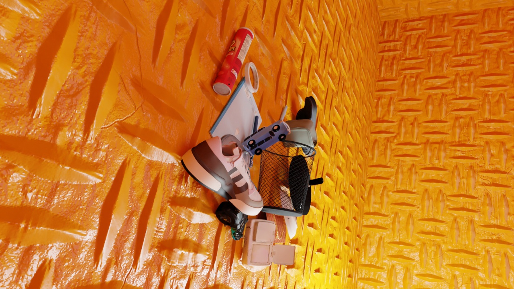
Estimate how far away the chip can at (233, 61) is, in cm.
101.3
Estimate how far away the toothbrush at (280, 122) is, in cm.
136.8
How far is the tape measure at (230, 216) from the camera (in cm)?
99.3
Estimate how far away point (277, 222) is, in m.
1.252
